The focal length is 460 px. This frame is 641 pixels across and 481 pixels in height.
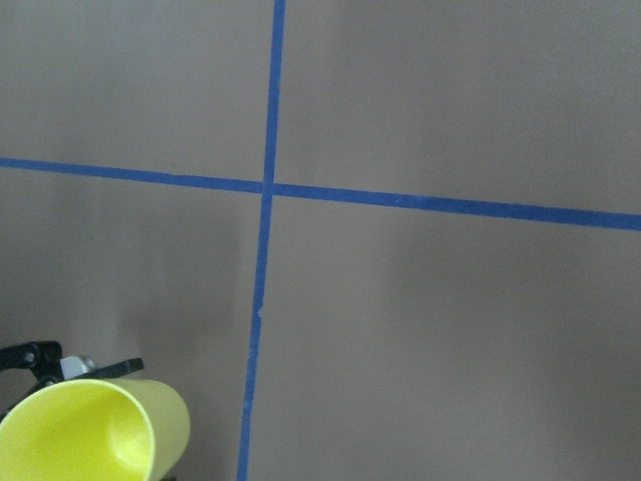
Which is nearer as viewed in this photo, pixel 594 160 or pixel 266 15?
pixel 594 160

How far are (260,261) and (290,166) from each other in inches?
3.24

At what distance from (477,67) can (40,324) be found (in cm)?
49.3

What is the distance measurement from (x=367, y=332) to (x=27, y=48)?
464mm

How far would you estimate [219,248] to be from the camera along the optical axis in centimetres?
40.3

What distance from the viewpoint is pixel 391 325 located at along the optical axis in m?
0.346

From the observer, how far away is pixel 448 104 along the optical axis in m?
0.324

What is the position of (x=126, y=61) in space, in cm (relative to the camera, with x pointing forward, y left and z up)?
(43.6, 18.4, 16.8)

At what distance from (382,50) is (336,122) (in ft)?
0.202

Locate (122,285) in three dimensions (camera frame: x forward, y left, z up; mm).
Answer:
(448, 192, -45)

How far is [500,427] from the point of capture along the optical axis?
0.319 m

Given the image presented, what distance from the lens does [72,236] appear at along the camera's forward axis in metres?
0.472

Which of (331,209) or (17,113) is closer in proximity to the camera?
(331,209)

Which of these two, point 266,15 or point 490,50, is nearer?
point 490,50

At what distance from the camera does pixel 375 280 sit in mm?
349

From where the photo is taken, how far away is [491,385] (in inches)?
12.59

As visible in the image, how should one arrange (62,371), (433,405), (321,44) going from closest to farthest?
1. (62,371)
2. (433,405)
3. (321,44)

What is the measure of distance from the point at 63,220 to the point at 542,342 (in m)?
0.455

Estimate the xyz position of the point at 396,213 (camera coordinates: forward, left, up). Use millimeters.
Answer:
(341, -56, 18)

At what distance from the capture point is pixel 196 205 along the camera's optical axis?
411 mm

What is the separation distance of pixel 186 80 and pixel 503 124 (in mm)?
269

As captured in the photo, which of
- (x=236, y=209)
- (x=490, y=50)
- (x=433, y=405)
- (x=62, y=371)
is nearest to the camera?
(x=62, y=371)

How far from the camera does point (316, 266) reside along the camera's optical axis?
1.206 ft
